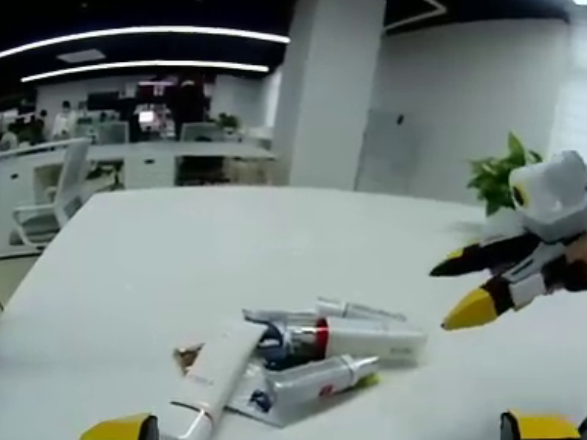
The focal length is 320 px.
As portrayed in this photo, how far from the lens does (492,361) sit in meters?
0.343

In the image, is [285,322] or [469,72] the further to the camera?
[469,72]

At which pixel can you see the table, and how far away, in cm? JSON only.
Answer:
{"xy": [442, 424], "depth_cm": 24.5}

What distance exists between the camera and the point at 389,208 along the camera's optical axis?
1125 millimetres

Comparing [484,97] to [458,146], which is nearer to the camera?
[484,97]

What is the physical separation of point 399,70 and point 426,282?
11.017 ft

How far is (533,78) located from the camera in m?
1.821

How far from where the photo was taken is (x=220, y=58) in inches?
225.05

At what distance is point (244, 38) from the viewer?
5.413 m

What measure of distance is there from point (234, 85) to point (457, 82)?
492.3 cm

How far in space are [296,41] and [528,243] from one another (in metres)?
3.100

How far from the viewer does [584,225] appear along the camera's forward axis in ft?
0.656

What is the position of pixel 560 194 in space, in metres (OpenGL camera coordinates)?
(0.227, 0.035, -0.208)

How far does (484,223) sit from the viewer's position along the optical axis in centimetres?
119.4

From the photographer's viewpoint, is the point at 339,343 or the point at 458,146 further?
the point at 458,146

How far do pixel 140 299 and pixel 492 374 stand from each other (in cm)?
49.4

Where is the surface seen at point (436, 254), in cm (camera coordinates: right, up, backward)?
(34.7, -7.5, -72.8)

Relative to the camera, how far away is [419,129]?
116.82 inches
